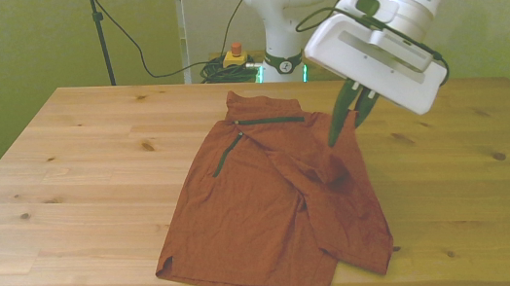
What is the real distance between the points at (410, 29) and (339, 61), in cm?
9.8
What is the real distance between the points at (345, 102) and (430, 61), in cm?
13.1
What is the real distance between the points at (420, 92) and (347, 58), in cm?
11.6
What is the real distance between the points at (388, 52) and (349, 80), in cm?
6.6
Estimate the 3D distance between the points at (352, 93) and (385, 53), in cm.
7.1
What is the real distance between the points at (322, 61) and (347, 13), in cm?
7.3
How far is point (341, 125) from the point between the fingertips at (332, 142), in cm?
2.9
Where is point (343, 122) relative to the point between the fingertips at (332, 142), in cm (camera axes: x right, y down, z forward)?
1.2, -3.0, -1.3
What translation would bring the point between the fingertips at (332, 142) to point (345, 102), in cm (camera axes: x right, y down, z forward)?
1.4, -5.8, -1.6
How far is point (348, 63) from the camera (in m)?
0.530
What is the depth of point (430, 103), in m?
0.539
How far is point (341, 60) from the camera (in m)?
0.529
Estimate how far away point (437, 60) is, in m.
0.549
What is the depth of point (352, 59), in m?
0.530
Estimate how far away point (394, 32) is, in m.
0.515
